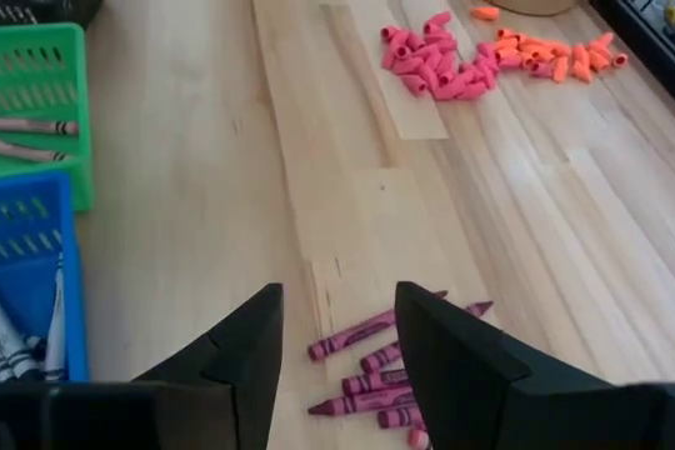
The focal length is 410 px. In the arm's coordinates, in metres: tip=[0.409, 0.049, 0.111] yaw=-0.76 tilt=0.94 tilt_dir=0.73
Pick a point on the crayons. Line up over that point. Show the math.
Crayons: at (6, 124)
Going straight down, the gripper lands at: (300, 387)
Offset right in the image ≈ -0.196 m
Offset up in the image ≈ 0.153 m
Image right, in the arm's axes = (cos(yaw), sin(yaw)) = (cos(-0.76), sin(-0.76)) = (0.725, -0.689)
Image up, in the arm's axes = (-sin(yaw), cos(yaw)) = (0.689, 0.725)
Move = offset right * image right + offset up * image up = -0.196 * (0.725, -0.689) + 0.153 * (0.689, 0.725) = (-0.037, 0.246) m
Goal = tip + move = (0.409, 0.049) + (-0.037, 0.246) = (0.372, 0.295) m
Length of the move = sqrt((-0.037)^2 + 0.246^2) = 0.249 m
Lined up already (within 0.02 m)? 0.249 >= 0.02, so no
